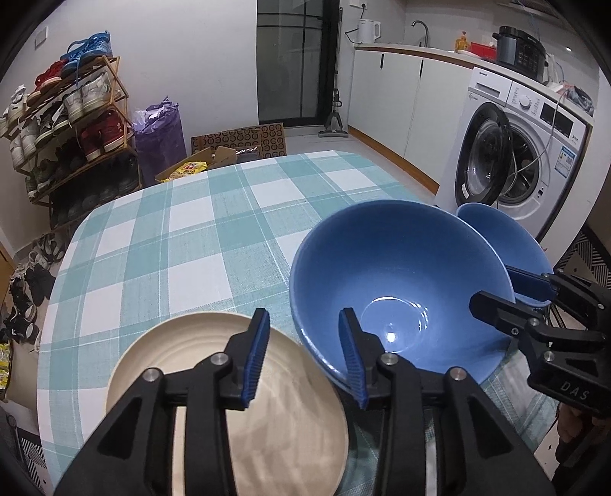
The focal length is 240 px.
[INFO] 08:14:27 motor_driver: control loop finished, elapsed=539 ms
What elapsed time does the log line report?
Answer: 539 ms
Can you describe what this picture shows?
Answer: Black grippers with blue tips hold blue bowls over a checked tablecloth with a cream plate on it, in a room with a shoe rack and a washing machine.
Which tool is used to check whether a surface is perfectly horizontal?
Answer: A spirit level
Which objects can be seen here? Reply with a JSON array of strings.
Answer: ["large blue bowl", "smaller blue bowl", "cream plate", "table with checked tablecloth", "black grippers", "shoe rack", "shoes", "purple bag", "doormat", "glass door", "washing machine", "white cabinets", "faucet", "black cooker"]
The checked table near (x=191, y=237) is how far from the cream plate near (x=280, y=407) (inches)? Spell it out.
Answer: ten inches
